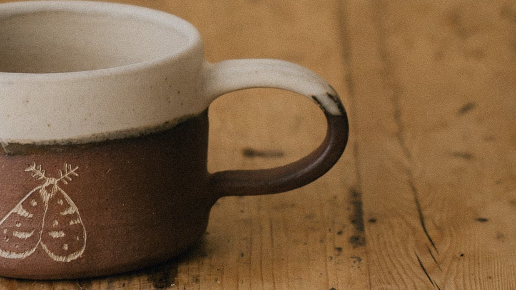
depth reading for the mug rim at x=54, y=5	55.4 cm.
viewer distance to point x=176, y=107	50.1 cm.
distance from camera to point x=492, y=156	61.0 cm.
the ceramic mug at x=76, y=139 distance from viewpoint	49.0 cm.
